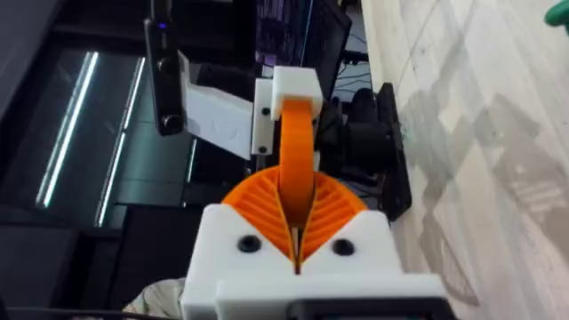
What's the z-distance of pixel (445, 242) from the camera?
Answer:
31.6 cm from the camera.
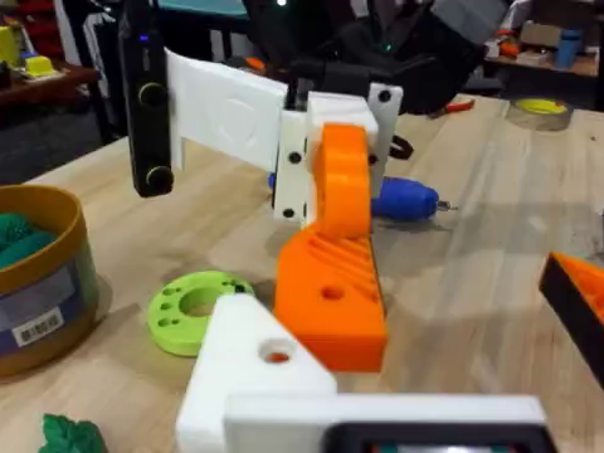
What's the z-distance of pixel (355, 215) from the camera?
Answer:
18.9 cm from the camera.
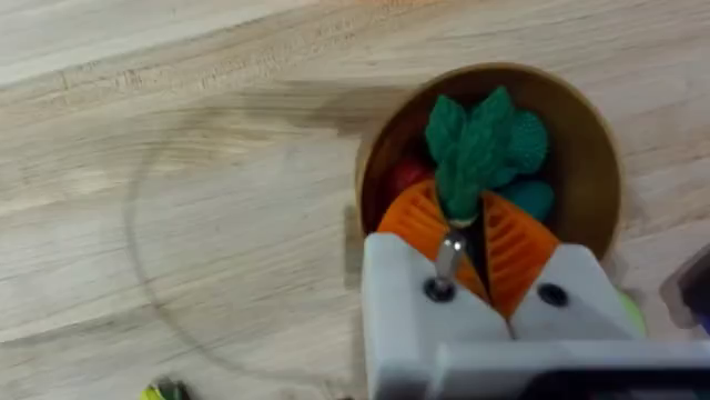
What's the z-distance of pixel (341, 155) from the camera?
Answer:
31.5 cm from the camera.
